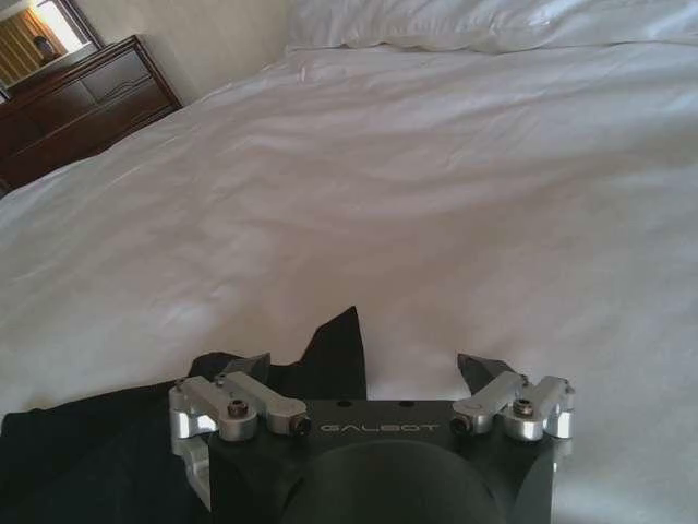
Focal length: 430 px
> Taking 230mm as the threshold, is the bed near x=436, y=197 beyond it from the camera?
yes
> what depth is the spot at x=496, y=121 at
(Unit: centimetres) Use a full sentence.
Seen from the camera, the spot at x=496, y=121 lies at a depth of 40.8cm.
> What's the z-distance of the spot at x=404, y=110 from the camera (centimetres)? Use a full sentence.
The spot at x=404, y=110 lies at roughly 51.6cm from the camera.
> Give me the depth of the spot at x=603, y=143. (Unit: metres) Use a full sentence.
Seen from the camera, the spot at x=603, y=143 lies at a depth of 0.313m.
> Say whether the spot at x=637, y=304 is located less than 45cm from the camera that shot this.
yes
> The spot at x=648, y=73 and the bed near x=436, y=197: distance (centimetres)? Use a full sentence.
The direct distance between the spot at x=648, y=73 and the bed near x=436, y=197 works out to 20.4cm.
